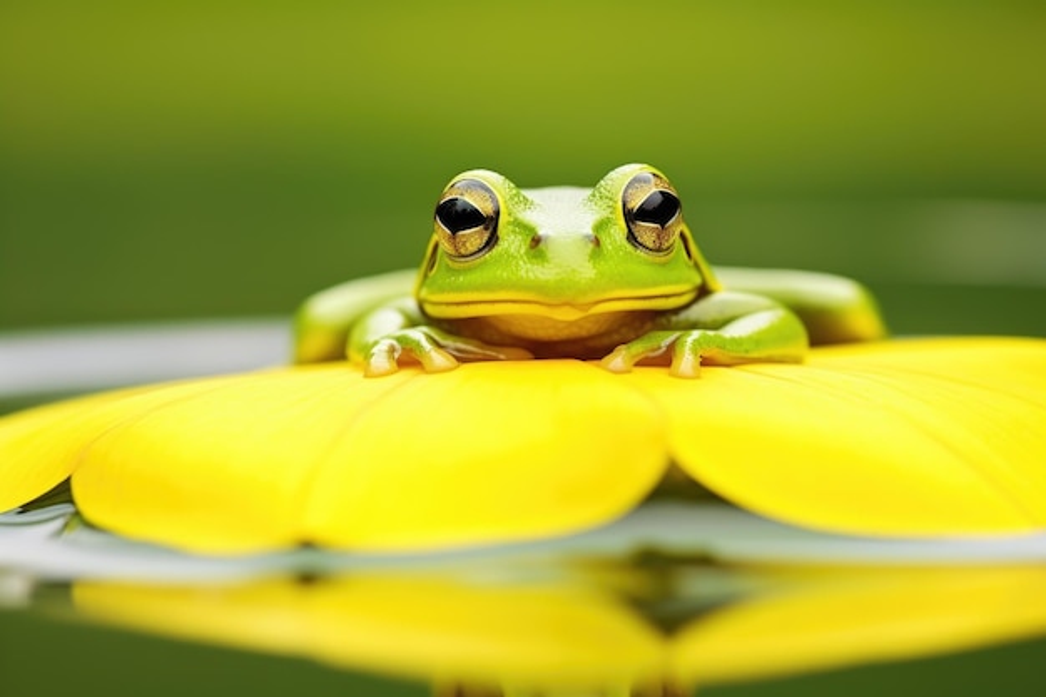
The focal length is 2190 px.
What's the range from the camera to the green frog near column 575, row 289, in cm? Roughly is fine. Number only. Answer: 15
